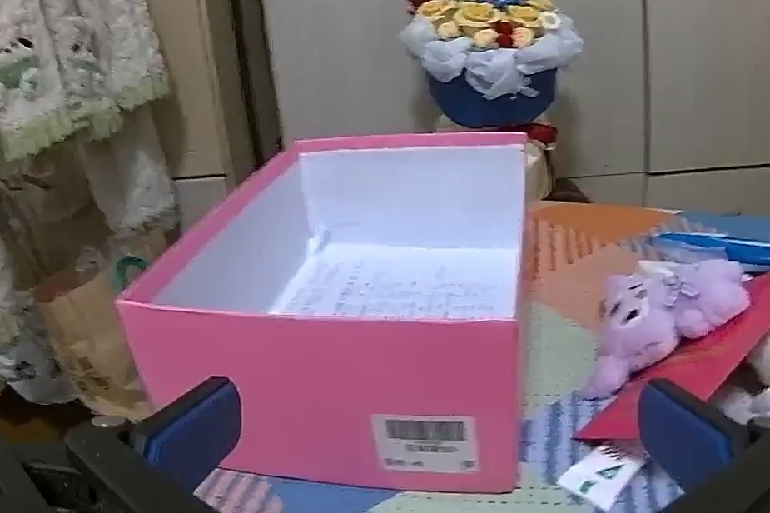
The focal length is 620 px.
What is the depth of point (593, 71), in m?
1.097
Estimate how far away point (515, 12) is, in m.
0.847
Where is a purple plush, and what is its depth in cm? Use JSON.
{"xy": [637, 335], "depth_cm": 35.8}
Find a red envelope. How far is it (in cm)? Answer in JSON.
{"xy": [702, 365], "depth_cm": 30.9}
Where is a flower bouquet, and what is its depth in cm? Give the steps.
Location: (489, 49)
Opposite edges: (405, 42), (575, 56)
Apparent size = √((575 - 405)² + (56 - 42)²) = 171 px
Actual size ≈ 24.4 cm
Distance from the camera = focal length · actual size / apparent size = 620 · 24.4 / 171 = 88.5 cm
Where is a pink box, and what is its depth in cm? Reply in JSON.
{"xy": [350, 286], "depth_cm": 51.0}
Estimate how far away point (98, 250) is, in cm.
113.9
